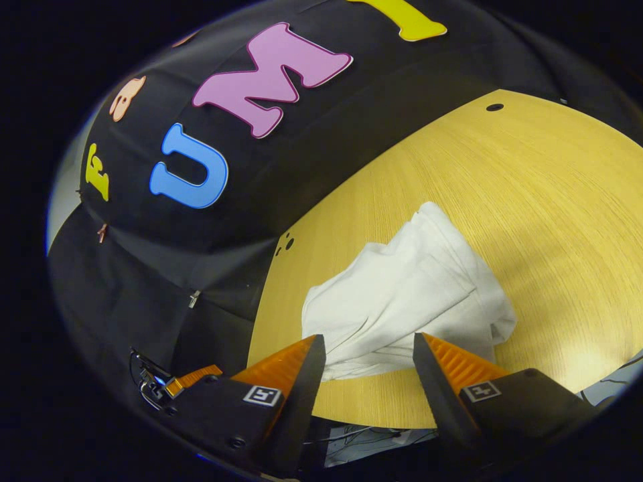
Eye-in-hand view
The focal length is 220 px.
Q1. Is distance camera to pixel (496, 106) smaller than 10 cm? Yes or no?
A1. no

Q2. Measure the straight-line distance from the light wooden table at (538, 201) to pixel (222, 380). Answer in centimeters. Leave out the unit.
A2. 34.7

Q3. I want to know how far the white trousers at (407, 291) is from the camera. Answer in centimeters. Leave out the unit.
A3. 20.8

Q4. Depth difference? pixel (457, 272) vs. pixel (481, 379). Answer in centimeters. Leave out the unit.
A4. 12.1

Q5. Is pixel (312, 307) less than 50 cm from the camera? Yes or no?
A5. yes

